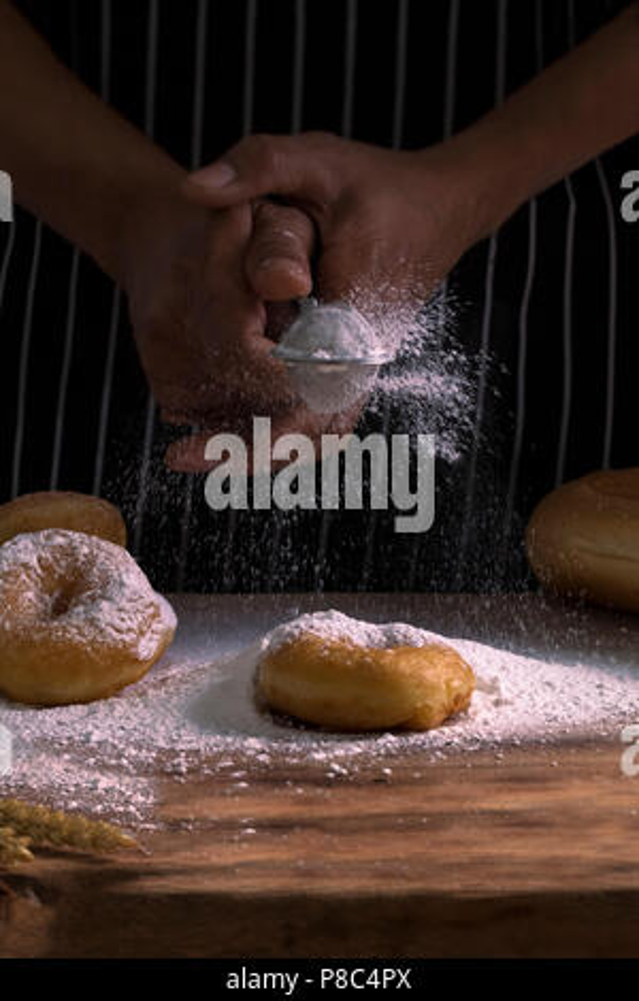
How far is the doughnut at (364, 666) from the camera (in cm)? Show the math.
Edge pixels: (258, 658), (472, 699)
Physical size ≈ 8.9 cm
Size in the image = sqrt((472 - 258)^2 + (699 - 658)^2) = 218 px
Focal length ≈ 2480 px
Depth = focal length * physical size / size in the image = 2480 * 8.9 / 218 = 101.2 cm
